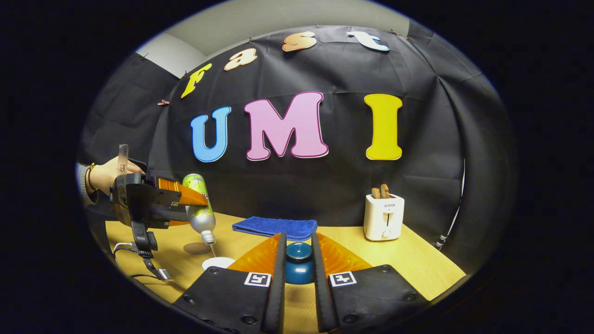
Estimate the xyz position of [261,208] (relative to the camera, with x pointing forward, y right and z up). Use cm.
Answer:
(76.9, -20.1, -22.5)

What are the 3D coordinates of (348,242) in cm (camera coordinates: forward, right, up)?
(47.1, 18.3, -29.6)

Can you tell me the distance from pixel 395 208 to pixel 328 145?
38.7 centimetres

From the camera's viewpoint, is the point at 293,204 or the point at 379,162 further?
the point at 293,204

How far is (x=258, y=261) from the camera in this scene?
0.280 ft

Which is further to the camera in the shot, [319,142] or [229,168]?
[229,168]

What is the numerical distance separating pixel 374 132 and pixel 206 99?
3.737 feet

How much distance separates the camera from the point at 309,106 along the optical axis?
62.3cm

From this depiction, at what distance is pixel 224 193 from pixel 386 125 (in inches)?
36.89

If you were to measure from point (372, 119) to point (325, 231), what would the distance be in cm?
58.4

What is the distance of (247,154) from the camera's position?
0.74m

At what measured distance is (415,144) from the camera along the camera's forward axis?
468 millimetres

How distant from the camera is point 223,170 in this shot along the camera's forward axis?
0.80 meters

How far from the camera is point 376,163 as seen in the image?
21.87 inches

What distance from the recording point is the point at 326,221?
685 mm

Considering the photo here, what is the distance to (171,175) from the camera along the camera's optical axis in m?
0.94

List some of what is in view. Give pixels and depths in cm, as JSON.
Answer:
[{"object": "blue lid", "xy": [298, 269], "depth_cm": 9.2}]

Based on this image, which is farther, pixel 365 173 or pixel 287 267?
pixel 365 173
